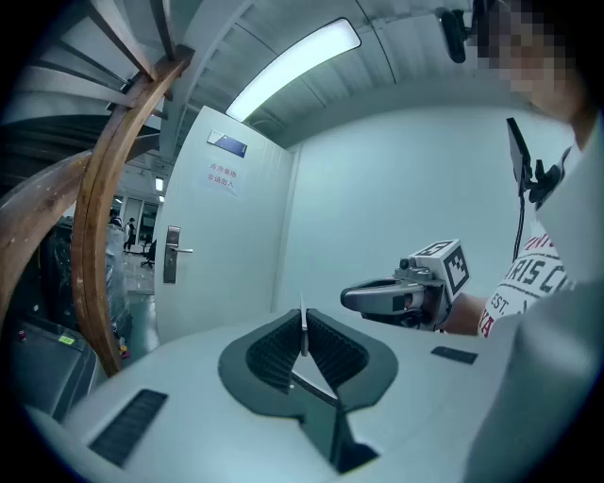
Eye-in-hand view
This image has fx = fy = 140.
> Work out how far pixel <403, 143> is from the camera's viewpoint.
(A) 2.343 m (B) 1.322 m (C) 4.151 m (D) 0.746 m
D
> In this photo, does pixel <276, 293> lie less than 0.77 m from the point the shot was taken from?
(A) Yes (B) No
B
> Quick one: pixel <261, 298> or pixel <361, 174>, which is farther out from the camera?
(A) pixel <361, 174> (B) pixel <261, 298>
B
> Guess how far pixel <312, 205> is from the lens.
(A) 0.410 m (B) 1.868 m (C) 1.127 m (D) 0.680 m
C
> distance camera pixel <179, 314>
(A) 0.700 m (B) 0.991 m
A
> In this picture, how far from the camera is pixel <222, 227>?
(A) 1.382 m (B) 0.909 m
B
